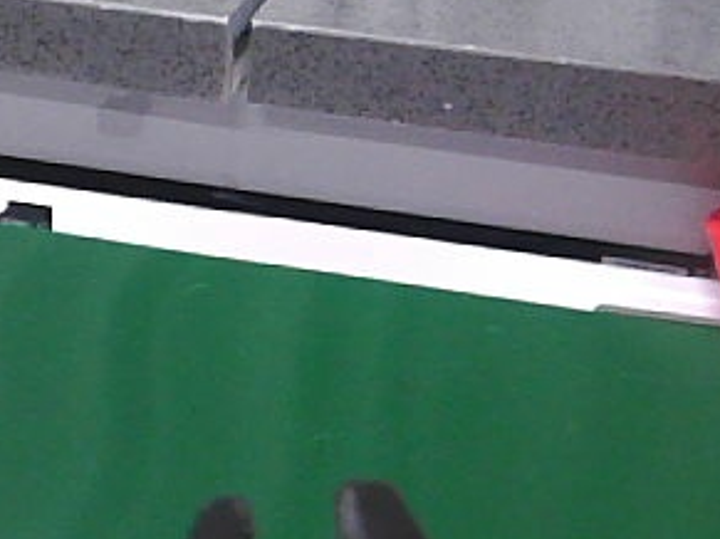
Question: Which is further into the scene, point (97,152) or point (711,401)?
Answer: point (97,152)

Question: Does the camera see point (473,30) from a shorter distance than point (612,500)? Yes or no?
Answer: no

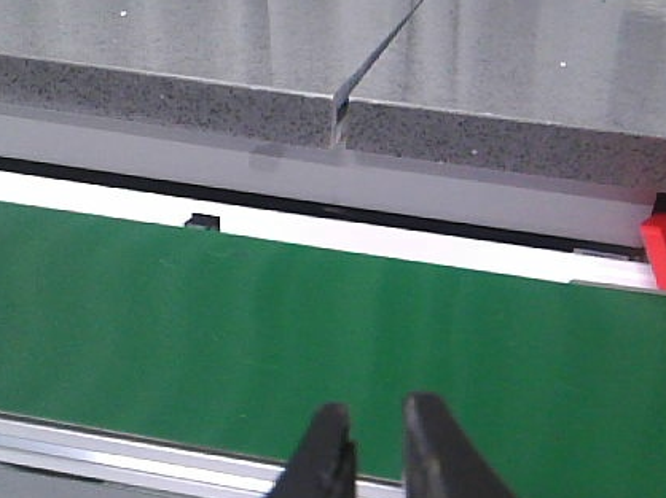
Question: Which is further into the scene, point (548,358) or point (641,215)?
Answer: point (641,215)

Question: Does the camera see point (518,137) from a shorter distance than point (3,459)? Yes or no?
Answer: no

